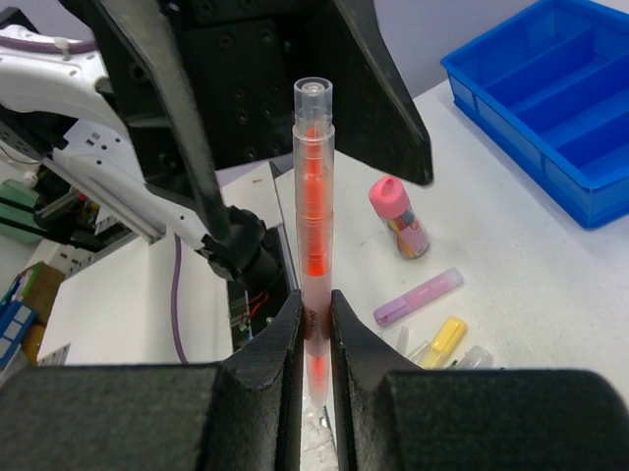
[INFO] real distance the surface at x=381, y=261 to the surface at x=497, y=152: 9.2 inches
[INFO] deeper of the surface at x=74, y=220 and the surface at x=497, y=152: the surface at x=74, y=220
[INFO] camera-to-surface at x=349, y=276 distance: 21.9 inches
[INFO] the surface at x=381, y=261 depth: 21.4 inches
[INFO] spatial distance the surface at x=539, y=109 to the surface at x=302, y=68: 18.7 inches
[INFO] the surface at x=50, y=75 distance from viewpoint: 11.5 inches
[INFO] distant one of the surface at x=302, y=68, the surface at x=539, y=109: the surface at x=539, y=109
